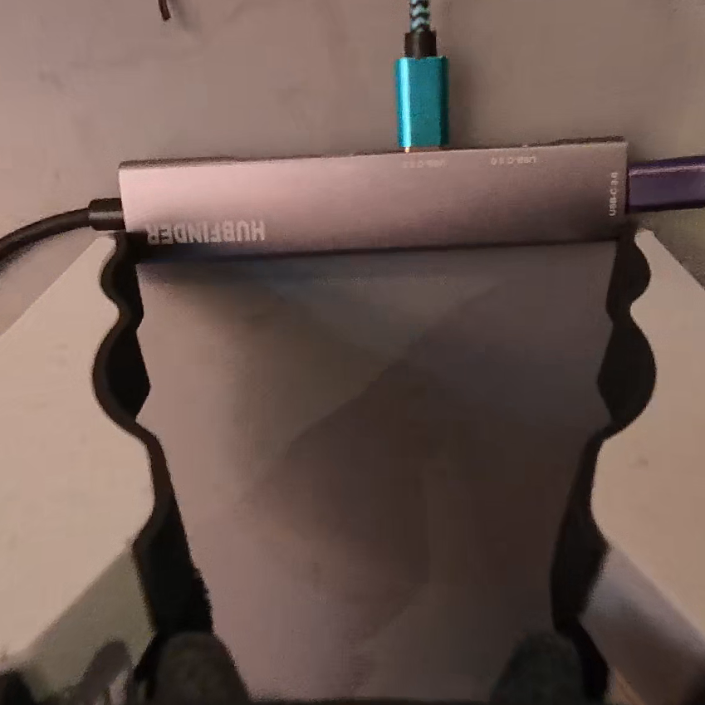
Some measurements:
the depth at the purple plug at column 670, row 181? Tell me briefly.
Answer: Around 0.133 meters.
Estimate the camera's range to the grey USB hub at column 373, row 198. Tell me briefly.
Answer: 0.137 meters from the camera.
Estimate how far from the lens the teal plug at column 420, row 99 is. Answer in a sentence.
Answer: I'd say 0.129 meters.
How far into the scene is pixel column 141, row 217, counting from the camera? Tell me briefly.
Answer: Estimated at 0.140 meters.
